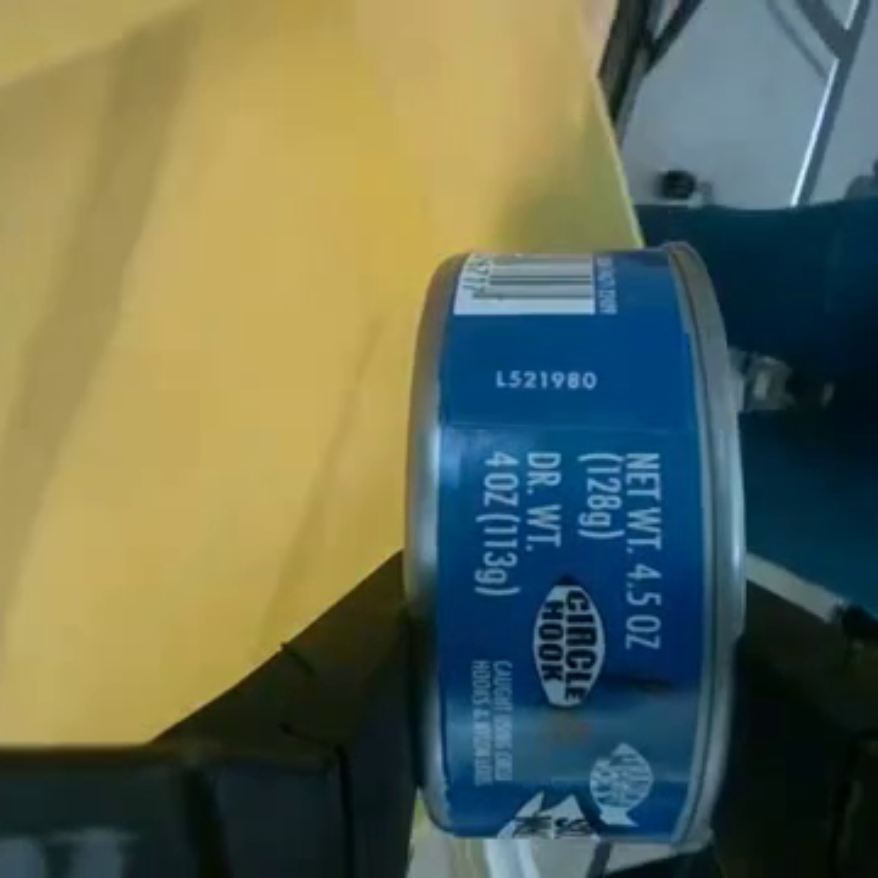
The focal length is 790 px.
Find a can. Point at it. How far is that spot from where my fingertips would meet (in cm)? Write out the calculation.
Where the fingertips would meet: at (551, 586), depth ≈ 11.0 cm
Can: at (576, 542), depth ≈ 7.7 cm
Ahead = object depth - fingertip depth = 7.7 - 11.0 = -3.3 cm
Right of the fingertips ≈ -0.1 cm
Down from the fingertips ≈ -1.0 cm
Straight-line distance = √(ahead² + right² + down²) = √((-3.3)² + (-0.1)² + (-1.0)²) = 3.4 cm
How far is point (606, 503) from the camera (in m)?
0.08
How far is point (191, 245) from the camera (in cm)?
19.2
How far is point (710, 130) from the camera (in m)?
1.67
